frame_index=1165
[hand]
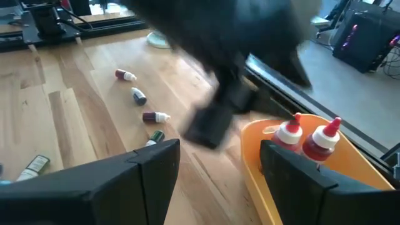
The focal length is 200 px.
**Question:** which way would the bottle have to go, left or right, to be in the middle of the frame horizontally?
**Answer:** left

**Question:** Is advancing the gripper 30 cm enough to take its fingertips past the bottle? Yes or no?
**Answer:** yes

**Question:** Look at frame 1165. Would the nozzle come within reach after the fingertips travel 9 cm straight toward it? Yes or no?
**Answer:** no

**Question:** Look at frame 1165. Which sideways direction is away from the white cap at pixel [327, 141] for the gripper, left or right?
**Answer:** left

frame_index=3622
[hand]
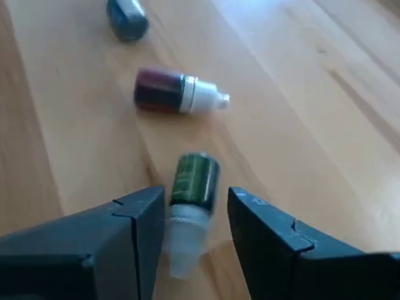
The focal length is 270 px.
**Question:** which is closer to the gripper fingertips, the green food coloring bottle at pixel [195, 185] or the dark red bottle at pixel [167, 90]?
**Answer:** the green food coloring bottle

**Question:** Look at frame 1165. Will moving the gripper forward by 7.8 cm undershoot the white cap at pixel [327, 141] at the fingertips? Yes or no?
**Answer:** yes

